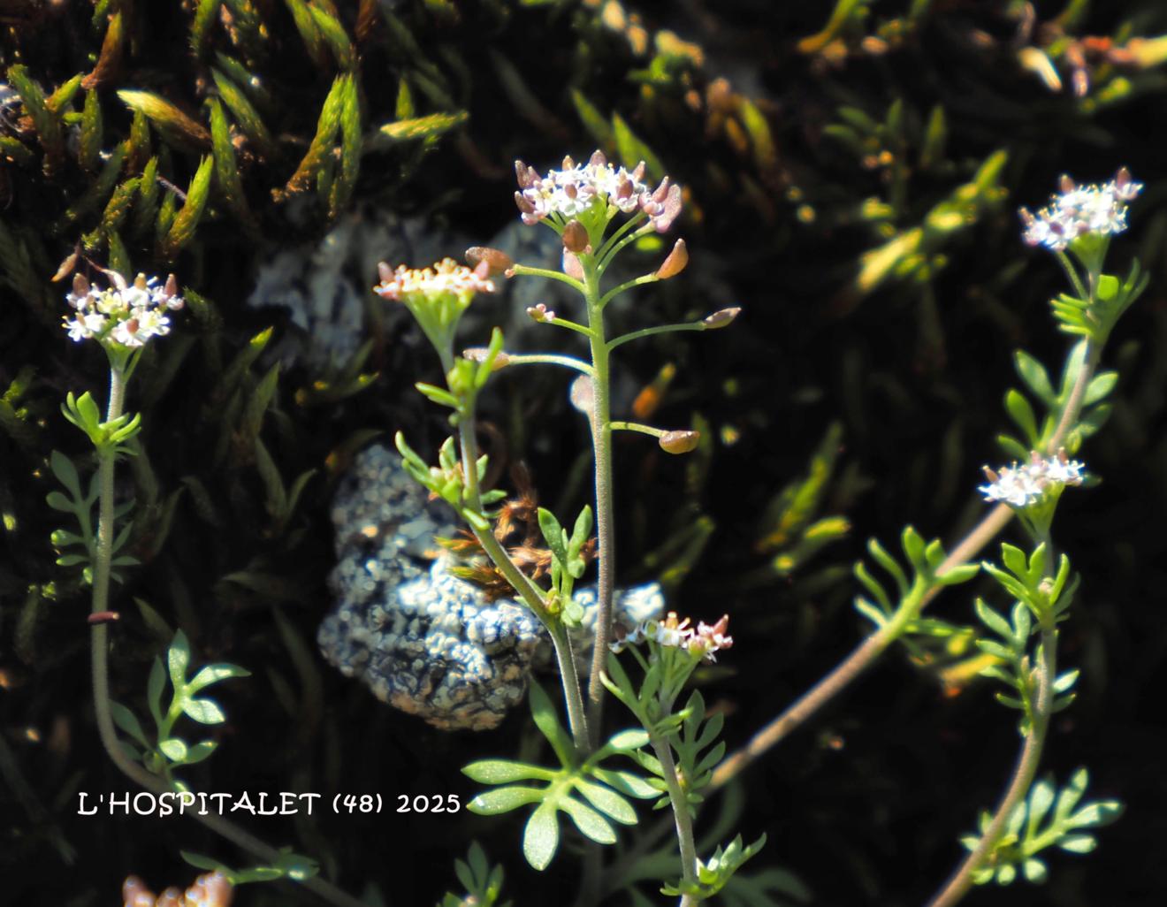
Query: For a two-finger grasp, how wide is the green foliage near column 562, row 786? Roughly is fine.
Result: 1 cm
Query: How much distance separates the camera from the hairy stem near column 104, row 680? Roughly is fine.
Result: It's roughly 11 cm from the lens.
